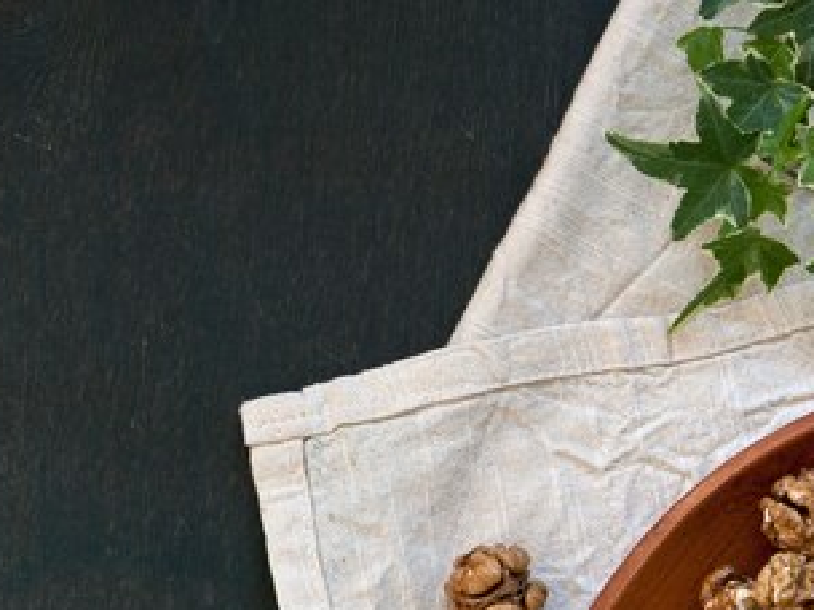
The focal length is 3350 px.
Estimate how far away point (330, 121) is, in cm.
95.4
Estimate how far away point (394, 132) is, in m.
0.955
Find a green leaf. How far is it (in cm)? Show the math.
Pixel: (700, 169)
Edge pixels: (611, 132), (751, 207)
Size in pixels = √((751 - 611)² + (207 - 132)²) = 159 px
True size ≈ 4.3 cm
Distance from the camera = focal length · true size / size in pixels = 3350 · 4.3 / 159 = 90.6 cm
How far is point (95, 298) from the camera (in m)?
0.949
